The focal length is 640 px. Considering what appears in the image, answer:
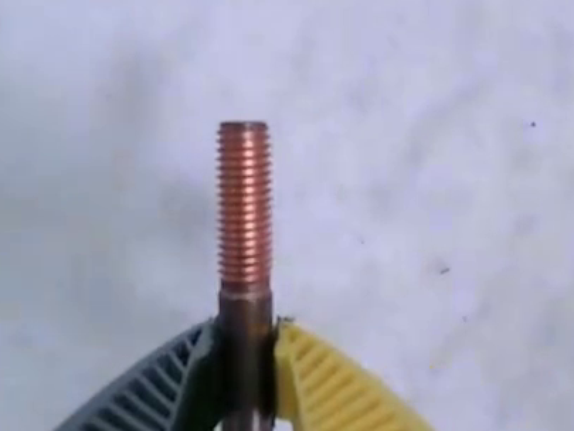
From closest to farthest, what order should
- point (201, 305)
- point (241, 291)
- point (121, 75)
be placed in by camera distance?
point (241, 291), point (121, 75), point (201, 305)

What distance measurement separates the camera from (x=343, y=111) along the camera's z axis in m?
0.140

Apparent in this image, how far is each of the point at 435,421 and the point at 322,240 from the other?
65 millimetres

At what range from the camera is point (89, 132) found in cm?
14.1

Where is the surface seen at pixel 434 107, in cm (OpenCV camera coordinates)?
(3.2, -2.4, 14.0)

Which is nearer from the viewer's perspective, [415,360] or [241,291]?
[241,291]

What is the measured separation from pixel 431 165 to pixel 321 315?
4.7 centimetres

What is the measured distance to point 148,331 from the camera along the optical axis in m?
0.164

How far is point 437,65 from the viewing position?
5.35 inches

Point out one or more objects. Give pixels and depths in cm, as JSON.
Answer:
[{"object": "bolt", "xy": [244, 211], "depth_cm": 11.1}]

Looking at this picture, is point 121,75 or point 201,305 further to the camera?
point 201,305

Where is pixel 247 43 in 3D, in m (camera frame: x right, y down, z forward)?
(-0.008, -0.036, 0.133)

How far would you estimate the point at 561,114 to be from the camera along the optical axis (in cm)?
14.1

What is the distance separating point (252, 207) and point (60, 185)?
58 millimetres

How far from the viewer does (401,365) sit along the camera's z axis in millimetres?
169

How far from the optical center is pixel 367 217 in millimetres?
151

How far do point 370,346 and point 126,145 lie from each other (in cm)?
8.0

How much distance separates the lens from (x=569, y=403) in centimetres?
17.5
